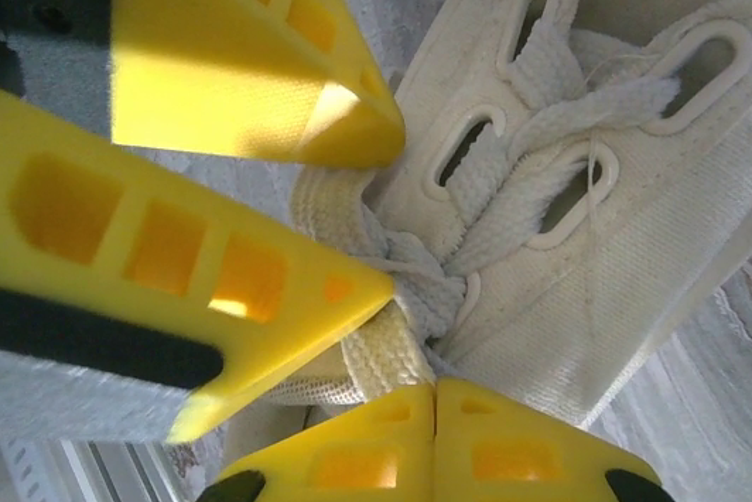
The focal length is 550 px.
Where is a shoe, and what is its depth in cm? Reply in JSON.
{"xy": [622, 109], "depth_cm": 10.0}
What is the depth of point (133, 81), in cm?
10.2
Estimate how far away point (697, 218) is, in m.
0.101
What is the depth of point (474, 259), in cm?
10.6
